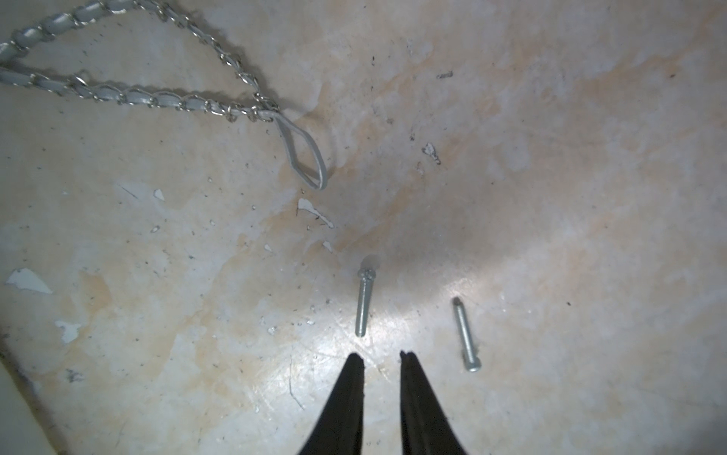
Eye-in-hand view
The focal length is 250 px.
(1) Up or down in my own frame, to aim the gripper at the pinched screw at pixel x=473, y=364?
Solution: Down.
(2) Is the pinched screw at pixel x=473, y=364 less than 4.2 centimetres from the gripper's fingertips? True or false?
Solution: False.
